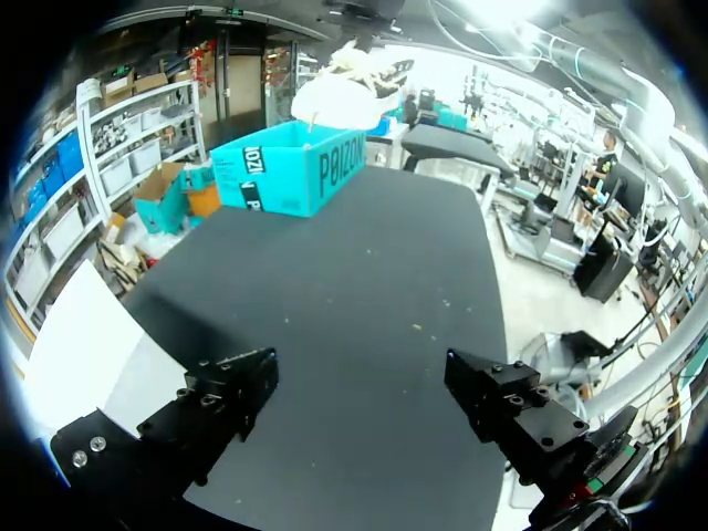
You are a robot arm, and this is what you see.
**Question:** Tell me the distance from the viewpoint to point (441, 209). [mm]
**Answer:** Around 566 millimetres.

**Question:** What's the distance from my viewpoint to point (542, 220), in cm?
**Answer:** Approximately 179.9 centimetres.

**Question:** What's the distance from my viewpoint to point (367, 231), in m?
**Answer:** I'd say 0.466 metres.

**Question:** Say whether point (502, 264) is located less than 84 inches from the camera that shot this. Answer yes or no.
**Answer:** yes

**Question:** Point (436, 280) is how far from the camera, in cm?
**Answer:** Roughly 37.8 centimetres.

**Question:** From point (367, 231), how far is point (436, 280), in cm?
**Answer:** That's roughly 17.2 centimetres.

